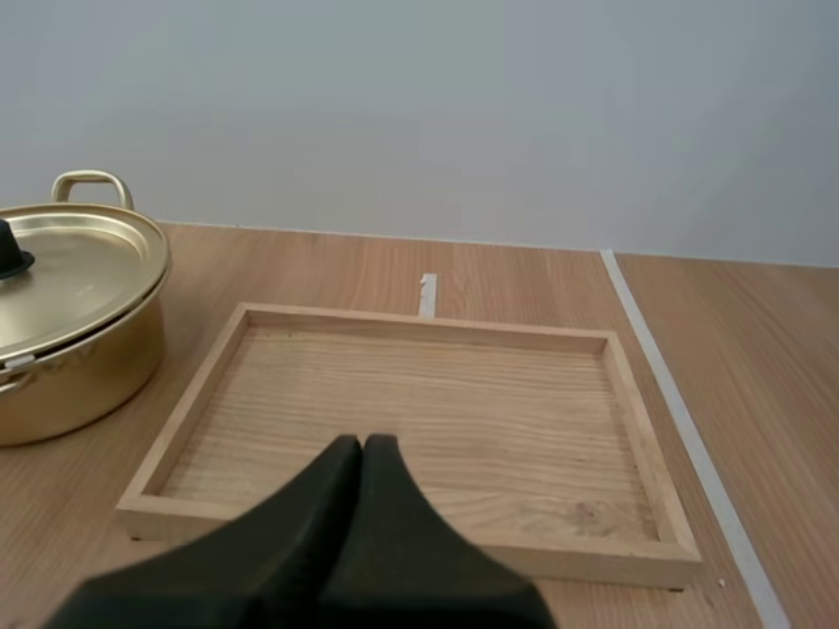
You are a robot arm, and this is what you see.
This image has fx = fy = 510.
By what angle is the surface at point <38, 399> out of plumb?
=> 15°
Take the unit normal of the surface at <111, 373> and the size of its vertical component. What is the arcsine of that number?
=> 14°
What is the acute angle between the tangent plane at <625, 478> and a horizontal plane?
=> 0°
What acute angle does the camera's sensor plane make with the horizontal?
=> 53°
